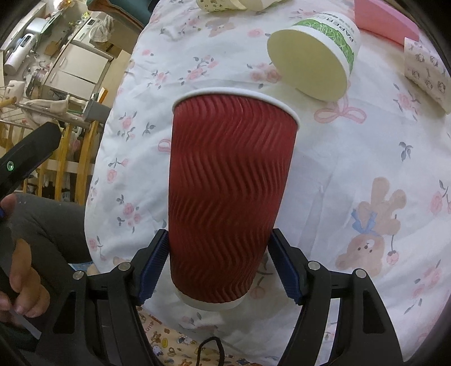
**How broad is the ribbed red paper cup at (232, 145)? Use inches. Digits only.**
2.4

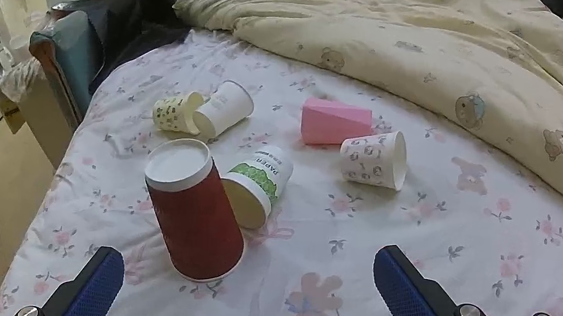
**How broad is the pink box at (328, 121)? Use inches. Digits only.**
2.3

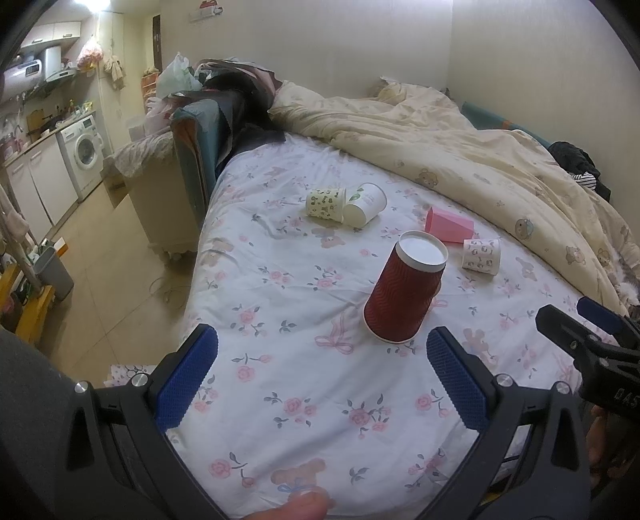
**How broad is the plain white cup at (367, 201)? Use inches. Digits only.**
2.3

